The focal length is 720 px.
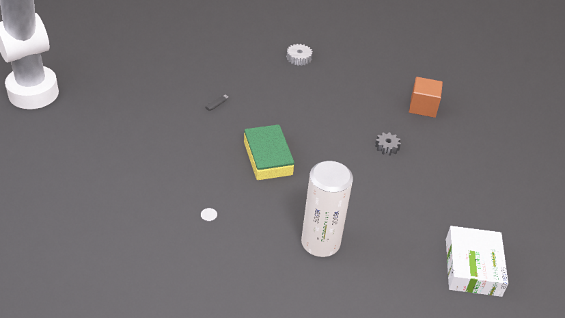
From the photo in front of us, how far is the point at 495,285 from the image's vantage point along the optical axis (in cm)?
91.5

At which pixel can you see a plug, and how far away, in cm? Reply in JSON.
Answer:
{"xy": [216, 102], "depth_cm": 116.0}

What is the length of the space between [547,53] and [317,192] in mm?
685

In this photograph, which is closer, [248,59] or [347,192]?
[347,192]

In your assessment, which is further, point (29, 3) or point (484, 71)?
point (484, 71)

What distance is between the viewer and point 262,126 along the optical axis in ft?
3.593

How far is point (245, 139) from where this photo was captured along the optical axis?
109.0 cm

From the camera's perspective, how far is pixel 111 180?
1033mm

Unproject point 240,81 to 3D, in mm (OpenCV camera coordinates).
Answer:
(-71, -131, 1216)

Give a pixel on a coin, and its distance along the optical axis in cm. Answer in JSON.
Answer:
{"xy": [209, 215], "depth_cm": 99.5}

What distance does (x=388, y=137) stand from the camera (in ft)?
3.665

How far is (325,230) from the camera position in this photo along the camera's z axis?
2.999 ft

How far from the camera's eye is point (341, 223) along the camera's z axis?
3.015 ft

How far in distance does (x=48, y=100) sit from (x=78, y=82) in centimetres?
7.1

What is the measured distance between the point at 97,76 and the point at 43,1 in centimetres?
25.8

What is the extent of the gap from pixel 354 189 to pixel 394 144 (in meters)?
0.109

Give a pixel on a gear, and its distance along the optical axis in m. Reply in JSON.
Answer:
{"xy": [387, 143], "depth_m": 1.107}

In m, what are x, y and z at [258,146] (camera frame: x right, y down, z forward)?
(-0.035, -0.019, 1.064)

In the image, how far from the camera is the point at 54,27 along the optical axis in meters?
1.293

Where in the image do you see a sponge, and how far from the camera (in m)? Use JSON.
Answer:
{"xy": [268, 152], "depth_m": 1.056}

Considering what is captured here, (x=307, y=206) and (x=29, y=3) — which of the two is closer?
(x=307, y=206)
